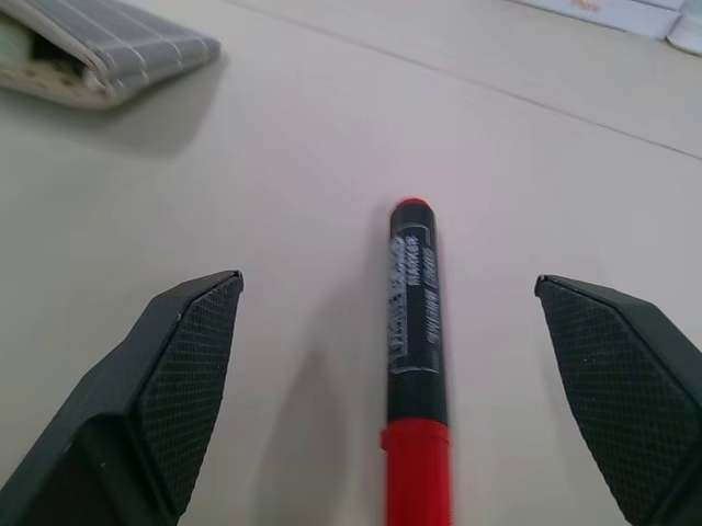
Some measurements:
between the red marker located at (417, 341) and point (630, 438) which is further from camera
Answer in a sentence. Between the red marker located at (417, 341) and point (630, 438), the object deeper in the scene is the red marker located at (417, 341).
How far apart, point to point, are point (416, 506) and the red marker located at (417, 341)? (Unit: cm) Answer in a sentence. Going straight from point (416, 506) to the red marker located at (417, 341) covers 4.4 centimetres.
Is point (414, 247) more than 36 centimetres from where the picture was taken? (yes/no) no
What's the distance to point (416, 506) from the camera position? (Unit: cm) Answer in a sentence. The camera sees point (416, 506) at a depth of 10.1 centimetres.
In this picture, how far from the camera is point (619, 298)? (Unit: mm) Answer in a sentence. Relative to the camera, point (619, 298) sits at a depth of 76 millimetres.
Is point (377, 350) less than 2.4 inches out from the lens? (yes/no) no
